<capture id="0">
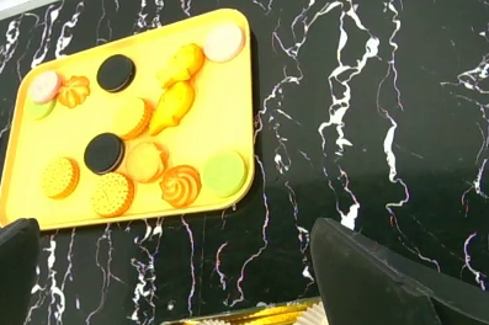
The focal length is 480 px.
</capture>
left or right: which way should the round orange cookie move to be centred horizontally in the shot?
Right
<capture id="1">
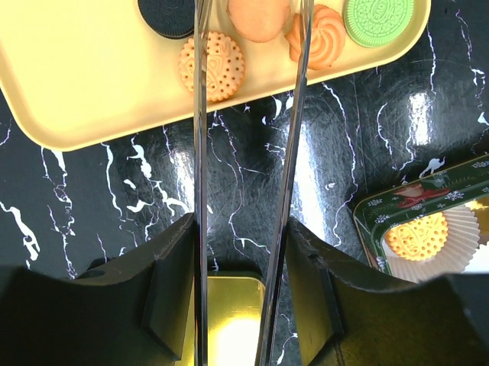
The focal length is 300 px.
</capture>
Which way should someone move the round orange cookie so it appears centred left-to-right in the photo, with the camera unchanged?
Left
